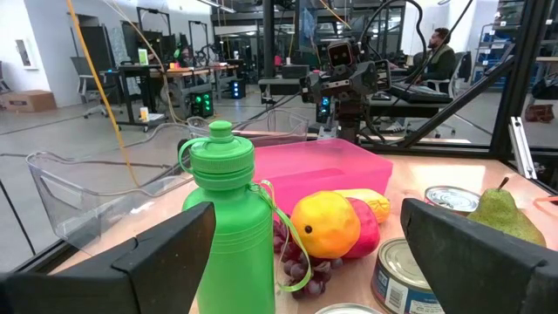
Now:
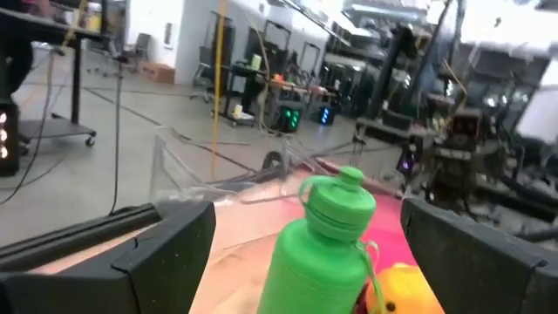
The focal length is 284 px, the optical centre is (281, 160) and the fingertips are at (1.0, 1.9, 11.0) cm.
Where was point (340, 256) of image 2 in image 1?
[239, 203]
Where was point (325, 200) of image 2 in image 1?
[203, 159]
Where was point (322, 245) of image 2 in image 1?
[220, 200]
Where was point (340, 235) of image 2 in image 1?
[231, 185]
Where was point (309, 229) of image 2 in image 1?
[205, 192]
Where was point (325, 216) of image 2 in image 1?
[210, 173]
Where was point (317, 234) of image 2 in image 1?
[212, 192]
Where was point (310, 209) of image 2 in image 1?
[195, 173]
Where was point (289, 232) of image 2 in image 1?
[191, 202]
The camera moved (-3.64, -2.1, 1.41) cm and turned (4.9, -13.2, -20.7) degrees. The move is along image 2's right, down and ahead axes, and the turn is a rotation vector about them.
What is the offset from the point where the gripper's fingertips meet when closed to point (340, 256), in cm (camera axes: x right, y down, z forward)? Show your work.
In image 1: (239, 203)
Lens distortion: small
With the camera's turn undone = (239, 203) rotated by (-4.9, 13.2, 20.7) degrees = (286, 221)
Parallax in x = 286 - 340 = -54 px
Pixels from centre = 286 - 281 = 5 px
Depth = (focal length * move right - pixels from centre * move ahead) / parallax = (284 * (-3.64) - 5 * 1.41) / (-54) = (-1033.76 - 7.05) / (-54) = -1040.81 / (-54) = 19.3 cm
Right of the camera = (x - centre x) * depth / focal length = (340 - 281) * 19.3 / 284 = 4.0 cm
Down from the camera = (y - centre y) * depth / focal length = (256 - 160) * 19.3 / 284 = 6.5 cm
From the fingertips = (right, down, depth) - fingertips = (4.0, 6.5, 19.3) - (1.0, 1.9, 11.0) = (3.0, 4.6, 8.3) cm
Between the fingers? no
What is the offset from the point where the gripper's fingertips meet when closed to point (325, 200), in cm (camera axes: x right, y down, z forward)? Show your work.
In image 1: (203, 159)
Lens distortion: small
With the camera's turn undone = (203, 159) rotated by (-4.9, 13.2, 20.7) degrees = (270, 167)
Parallax in x = 270 - 325 = -55 px
Pixels from centre = 270 - 281 = -11 px
Depth = (focal length * move right - pixels from centre * move ahead) / parallax = (284 * (-3.64) - (-11) * 1.41) / (-55) = (-1033.76 - (-15.51)) / (-55) = -1018.25 / (-55) = 18.5 cm
Right of the camera = (x - centre x) * depth / focal length = (325 - 281) * 18.5 / 284 = 2.9 cm
Down from the camera = (y - centre y) * depth / focal length = (200 - 160) * 18.5 / 284 = 2.6 cm
From the fingertips = (right, down, depth) - fingertips = (2.9, 2.6, 18.5) - (1.0, 1.9, 11.0) = (1.9, 0.7, 7.5) cm
Between the fingers? no
